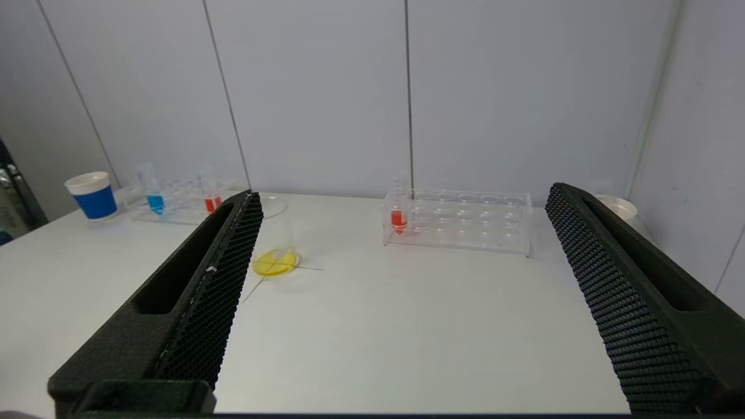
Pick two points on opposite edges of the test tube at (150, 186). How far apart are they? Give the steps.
Physical size ≈ 11.1 cm
Edge pixels: (143, 163), (159, 215)
Size in the image = √((159 − 143)² + (215 − 163)²) = 54 px
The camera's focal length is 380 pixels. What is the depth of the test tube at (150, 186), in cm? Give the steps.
Depth = focal length × physical size / size in the image = 380 × 11.1 / 54 = 78.1 cm
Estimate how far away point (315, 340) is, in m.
0.472
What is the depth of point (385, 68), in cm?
69.7
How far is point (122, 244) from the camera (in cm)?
72.2
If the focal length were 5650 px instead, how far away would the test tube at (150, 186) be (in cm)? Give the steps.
Depth = focal length × physical size / size in the image = 5650 × 11.1 / 54 = 1161.4 cm
